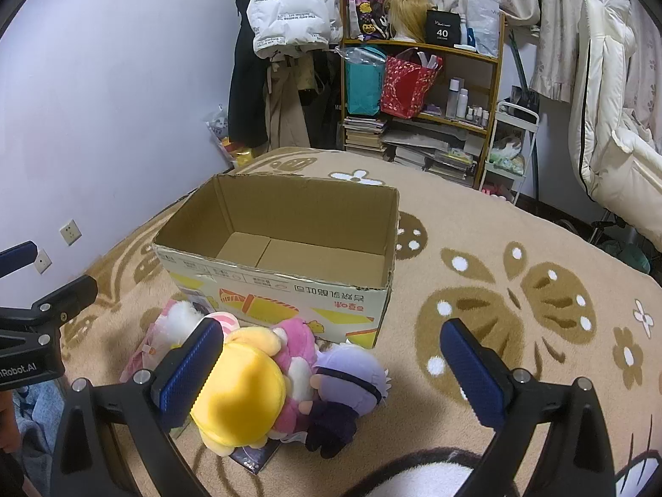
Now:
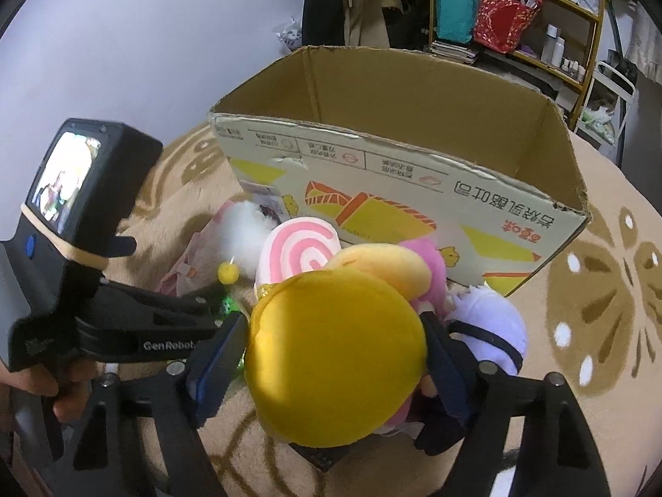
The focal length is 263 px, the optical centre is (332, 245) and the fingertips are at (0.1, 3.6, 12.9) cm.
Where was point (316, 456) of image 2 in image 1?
[247, 462]
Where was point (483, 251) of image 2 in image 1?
[335, 320]
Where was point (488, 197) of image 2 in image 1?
[315, 291]
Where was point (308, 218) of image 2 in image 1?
[220, 313]
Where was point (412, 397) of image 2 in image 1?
[294, 415]
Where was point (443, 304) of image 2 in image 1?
[312, 357]
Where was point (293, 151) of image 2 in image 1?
[206, 272]
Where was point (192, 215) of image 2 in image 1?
[146, 309]
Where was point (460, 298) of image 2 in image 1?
[322, 353]
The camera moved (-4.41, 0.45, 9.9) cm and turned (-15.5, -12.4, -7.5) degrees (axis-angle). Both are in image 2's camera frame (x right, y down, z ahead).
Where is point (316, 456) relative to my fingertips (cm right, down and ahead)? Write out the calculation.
Same point in image 1: (247, 462)
Lens distortion: too large to triangulate
Depth ~ 11.5 cm
Right of the camera ~ -0.9 cm
Down from the camera ~ 12.2 cm
From the fingertips = (right, down, depth) - fingertips = (-0.9, 12.2, 11.5) - (0.1, 3.6, 12.9) = (-1.0, 8.6, -1.4) cm
Between the fingers? no
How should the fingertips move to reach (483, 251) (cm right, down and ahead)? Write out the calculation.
Same point in image 1: (335, 320)
Lens distortion: too large to triangulate
Depth ~ 14.3 cm
Right of the camera ~ 9.3 cm
Down from the camera ~ 0.4 cm
From the fingertips = (right, down, depth) - fingertips = (9.3, 0.4, 14.3) - (0.1, 3.6, 12.9) = (9.2, -3.2, 1.4) cm
Between the fingers? no
